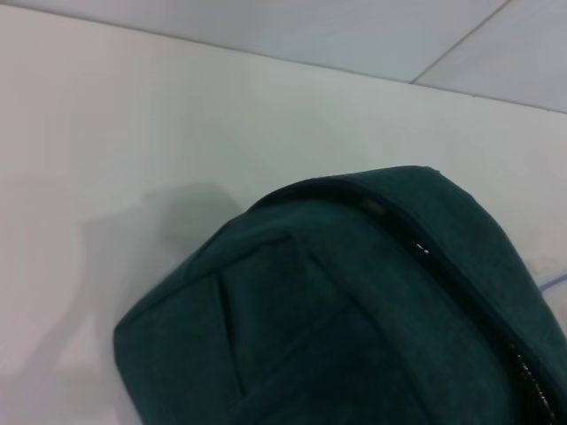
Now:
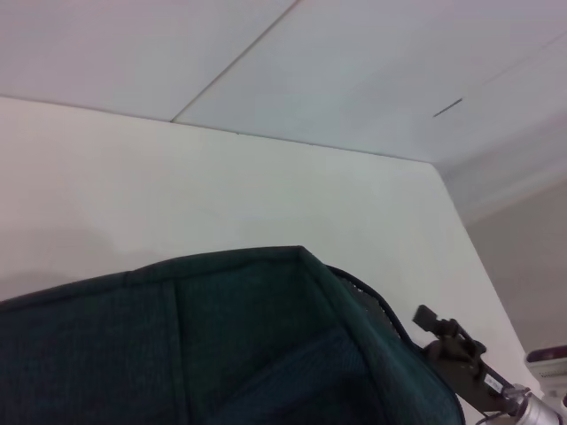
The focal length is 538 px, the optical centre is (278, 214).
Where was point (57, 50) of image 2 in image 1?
[326, 13]
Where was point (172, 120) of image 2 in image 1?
[412, 82]
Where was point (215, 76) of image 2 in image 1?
[464, 34]
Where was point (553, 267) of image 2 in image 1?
out of view
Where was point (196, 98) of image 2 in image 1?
[439, 58]
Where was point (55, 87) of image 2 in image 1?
[317, 48]
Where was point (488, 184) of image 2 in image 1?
out of view
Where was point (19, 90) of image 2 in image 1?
[287, 52]
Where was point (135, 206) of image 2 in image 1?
[375, 161]
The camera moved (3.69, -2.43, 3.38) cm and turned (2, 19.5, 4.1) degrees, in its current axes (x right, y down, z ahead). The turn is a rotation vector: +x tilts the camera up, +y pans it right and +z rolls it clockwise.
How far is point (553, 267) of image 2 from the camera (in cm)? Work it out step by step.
Match in image 1: out of view, so can't triangulate
Depth by eye ≈ 150.7 cm
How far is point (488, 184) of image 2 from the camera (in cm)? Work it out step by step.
Match in image 1: out of view, so can't triangulate
Depth by eye ≈ 126.2 cm
